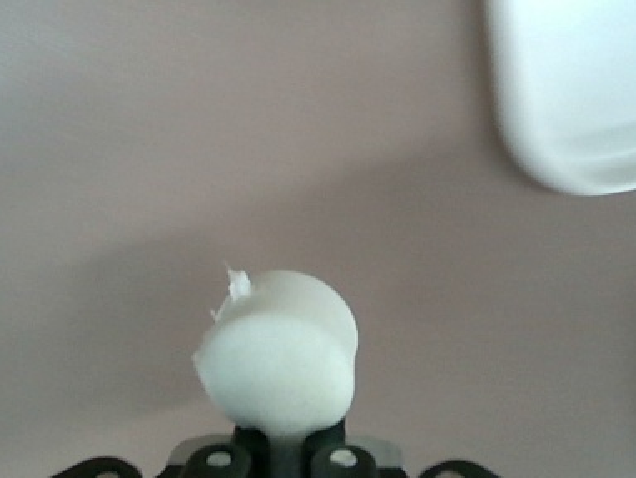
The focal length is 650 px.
the bun at 278,355 observed depth (cm): 12.5
point-to-point distance point 513,189–point 566,74 (cm): 4.2
point 187,205 range from camera (cm): 21.4
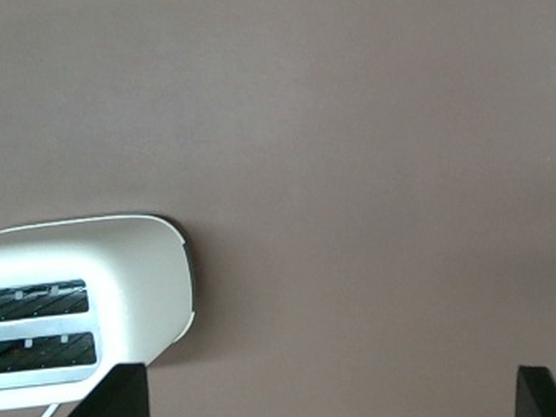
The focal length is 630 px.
the cream toaster at 28,313 observed depth (cm): 56.8
point-to-point distance the cream toaster at 28,313–point 326,379 (cm): 28.7
point 128,366 range from camera (cm): 15.6
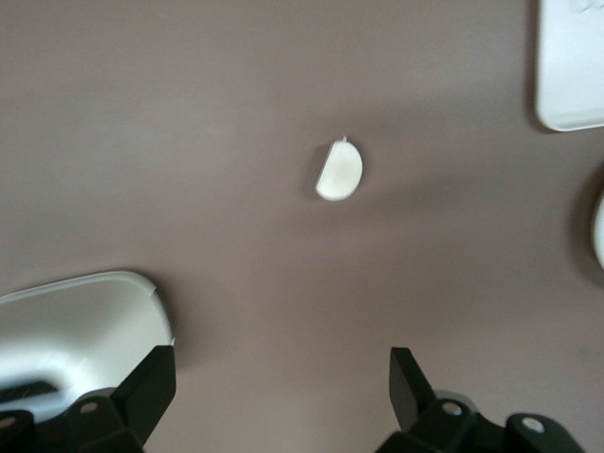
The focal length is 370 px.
point 422,288 observed depth (cm): 46.1
point-to-point distance point 379,416–point 402,407 (cm): 43.6
the bun at 338,170 range from camera (cm): 38.5
